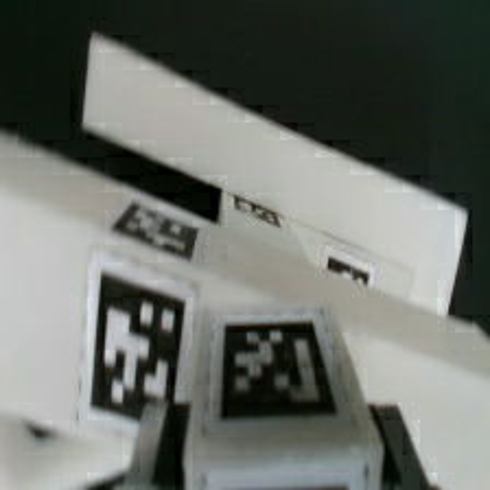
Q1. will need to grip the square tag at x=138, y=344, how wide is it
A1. The square tag at x=138, y=344 measures 0.026 m across.

